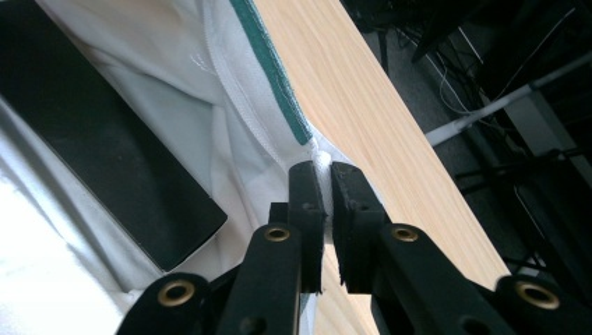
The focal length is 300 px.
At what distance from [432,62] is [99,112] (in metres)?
1.872

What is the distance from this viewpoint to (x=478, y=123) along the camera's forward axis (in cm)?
165.5

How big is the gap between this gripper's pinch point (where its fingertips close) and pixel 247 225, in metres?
0.135

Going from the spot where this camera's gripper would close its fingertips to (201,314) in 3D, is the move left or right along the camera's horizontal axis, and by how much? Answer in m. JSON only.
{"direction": "left", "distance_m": 0.025}

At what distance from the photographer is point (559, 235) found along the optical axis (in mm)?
867

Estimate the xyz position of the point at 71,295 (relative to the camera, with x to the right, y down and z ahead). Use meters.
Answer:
(-0.121, 0.070, 0.163)

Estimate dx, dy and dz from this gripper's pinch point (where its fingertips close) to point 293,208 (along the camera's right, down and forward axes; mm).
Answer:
(-9, 4, -34)

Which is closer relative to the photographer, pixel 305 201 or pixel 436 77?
pixel 305 201

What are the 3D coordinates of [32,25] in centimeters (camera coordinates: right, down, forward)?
(-15.6, -8.4, 17.9)

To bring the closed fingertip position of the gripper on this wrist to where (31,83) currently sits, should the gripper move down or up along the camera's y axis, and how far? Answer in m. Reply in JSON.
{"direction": "up", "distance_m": 0.054}

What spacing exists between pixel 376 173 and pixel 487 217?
4.393ft

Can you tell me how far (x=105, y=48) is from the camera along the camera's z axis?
0.738 ft

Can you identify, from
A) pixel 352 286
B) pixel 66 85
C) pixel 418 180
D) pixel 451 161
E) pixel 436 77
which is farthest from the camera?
pixel 436 77

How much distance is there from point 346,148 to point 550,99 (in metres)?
1.442

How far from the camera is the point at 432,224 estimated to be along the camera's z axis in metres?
0.353

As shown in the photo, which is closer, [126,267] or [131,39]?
[126,267]

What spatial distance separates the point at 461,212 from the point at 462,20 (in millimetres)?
1214

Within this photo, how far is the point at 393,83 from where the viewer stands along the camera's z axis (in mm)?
1490

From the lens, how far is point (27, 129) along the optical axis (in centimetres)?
20.6

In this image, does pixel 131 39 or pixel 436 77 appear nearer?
pixel 131 39

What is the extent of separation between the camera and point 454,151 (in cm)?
149.5

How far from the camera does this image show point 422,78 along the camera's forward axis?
161.8 centimetres

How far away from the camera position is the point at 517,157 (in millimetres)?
1723

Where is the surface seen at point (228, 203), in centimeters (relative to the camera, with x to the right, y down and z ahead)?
(-5.2, 2.8, 23.6)

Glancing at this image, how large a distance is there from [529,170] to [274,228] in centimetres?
111.9

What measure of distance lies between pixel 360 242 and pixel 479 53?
220.1cm

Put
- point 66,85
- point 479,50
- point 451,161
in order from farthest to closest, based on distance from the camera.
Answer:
point 479,50, point 451,161, point 66,85
